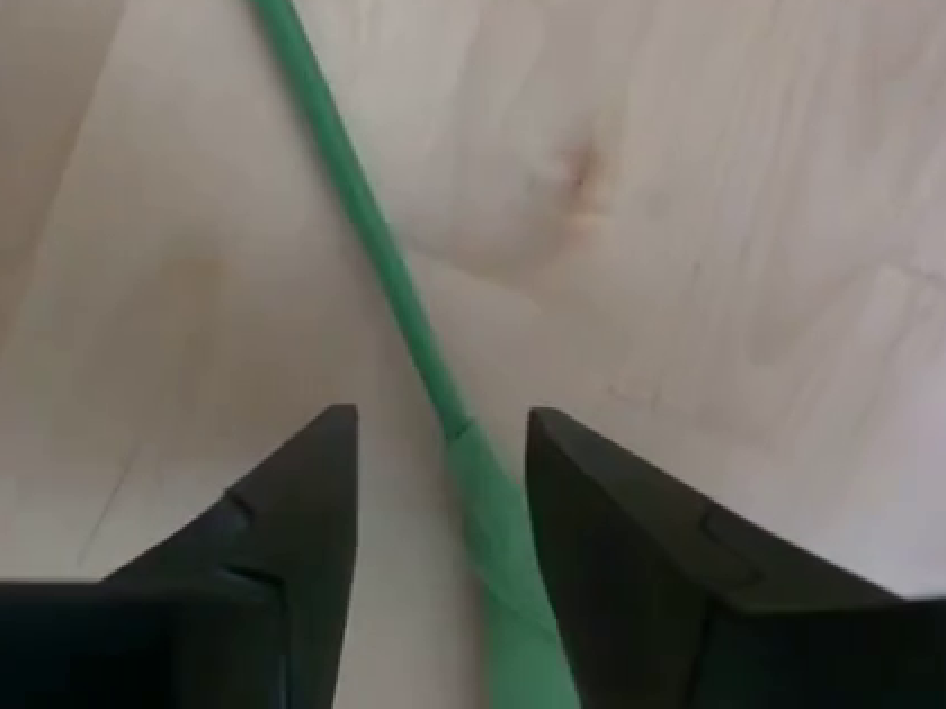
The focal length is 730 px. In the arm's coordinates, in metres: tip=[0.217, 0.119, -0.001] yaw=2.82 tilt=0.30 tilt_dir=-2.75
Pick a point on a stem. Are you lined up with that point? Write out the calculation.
Stem: pixel (399, 304)
Where the gripper would land: (425, 405)
Gap right in the picture ≈ -0.006 m
Gap up in the picture ≈ 0.017 m
Picture right, in the arm's axes = (cos(yaw), sin(yaw)) = (cos(2.82), sin(2.82)) = (-0.949, 0.316)
Picture up, in the arm's axes = (-sin(yaw), cos(yaw)) = (-0.316, -0.949)
Move = gap right × picture right + gap up × picture up = -0.006 × (-0.949, 0.316) + 0.017 × (-0.316, -0.949) = (0.000, -0.018) m
Goal = tip + move = (0.217, 0.119) + (0.000, -0.018) = (0.217, 0.101) m
Length of the move = √(0.000² + (-0.018)²) = 0.018 m
Lined up (within 0.02 m)? 0.018 < 0.02, so yes
